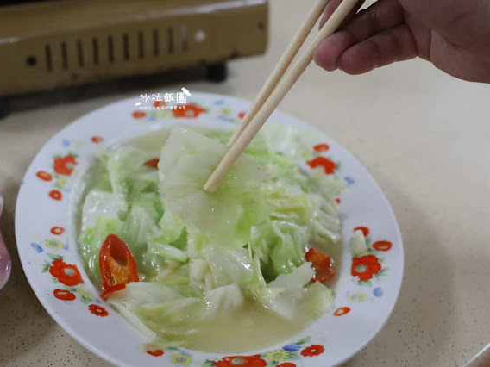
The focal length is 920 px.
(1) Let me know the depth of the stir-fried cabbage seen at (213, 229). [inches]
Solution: approximately 21.1 inches
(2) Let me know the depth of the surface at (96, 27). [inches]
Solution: approximately 27.8 inches
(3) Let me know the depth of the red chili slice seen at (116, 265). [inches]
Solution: approximately 22.3 inches
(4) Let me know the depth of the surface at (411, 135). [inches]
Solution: approximately 29.6 inches
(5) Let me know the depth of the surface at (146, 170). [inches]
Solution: approximately 25.5 inches
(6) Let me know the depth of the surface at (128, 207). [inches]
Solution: approximately 24.4 inches
